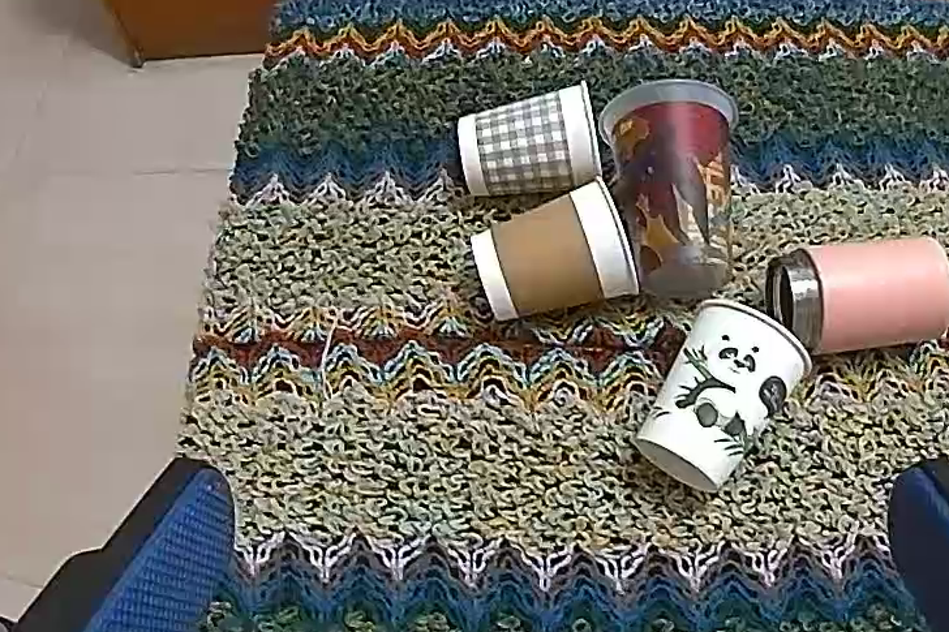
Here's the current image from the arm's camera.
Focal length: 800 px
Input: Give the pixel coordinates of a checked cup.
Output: column 528, row 138
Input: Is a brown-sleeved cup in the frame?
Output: Yes.
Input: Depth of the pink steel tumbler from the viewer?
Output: The pink steel tumbler is at a depth of 42.8 cm.
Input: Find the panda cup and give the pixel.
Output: column 724, row 392
